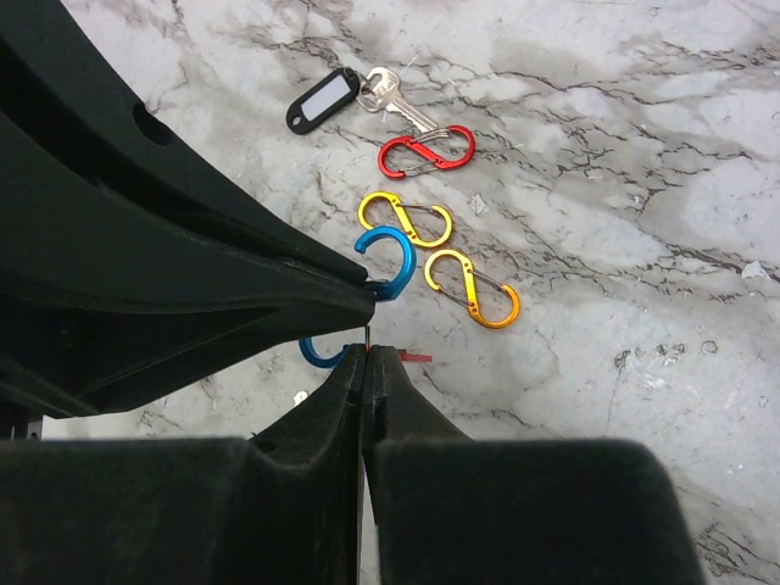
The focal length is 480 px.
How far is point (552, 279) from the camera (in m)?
0.23
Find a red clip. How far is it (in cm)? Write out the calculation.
Pixel: (412, 143)
Edges: (378, 162), (475, 142)
Size in the image = √((475 - 378)² + (162 - 142)²) = 99 px
True size ≈ 5.1 cm
Distance = focal length · true size / size in the image = 480 · 5.1 / 99 = 24.7 cm
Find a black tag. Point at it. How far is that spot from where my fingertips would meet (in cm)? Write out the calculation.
Where the fingertips would meet: pixel (370, 353), depth ≈ 14.9 cm
Black tag: pixel (336, 90), depth ≈ 26.9 cm
Forward = object depth - fingertip depth = 26.9 - 14.9 = 12.0 cm
Right of the fingertips ≈ -2.4 cm
Down from the fingertips ≈ -13.3 cm
Distance = √(forward² + right² + down²) = √(12.0² + (-2.4)² + (-13.3)²) = 18.1 cm
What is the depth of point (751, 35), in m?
0.21
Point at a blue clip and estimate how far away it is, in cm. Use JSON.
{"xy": [385, 291], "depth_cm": 14.8}
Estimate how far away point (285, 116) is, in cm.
28.0
